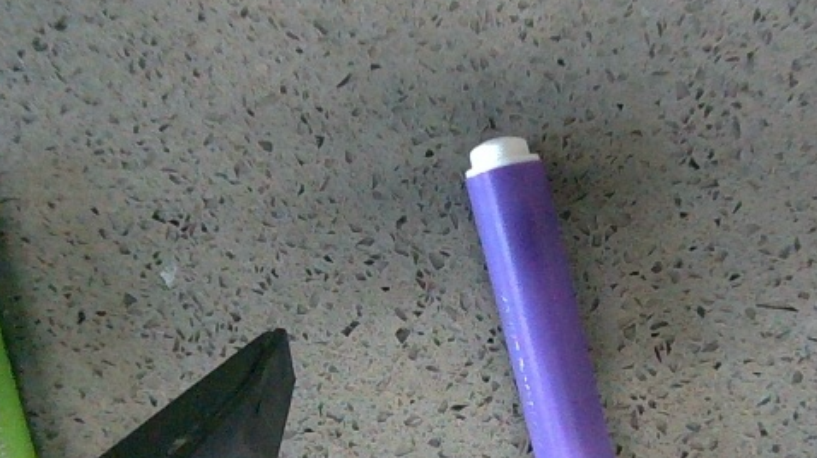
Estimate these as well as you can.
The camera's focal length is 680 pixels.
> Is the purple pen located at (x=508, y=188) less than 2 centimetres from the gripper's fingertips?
No
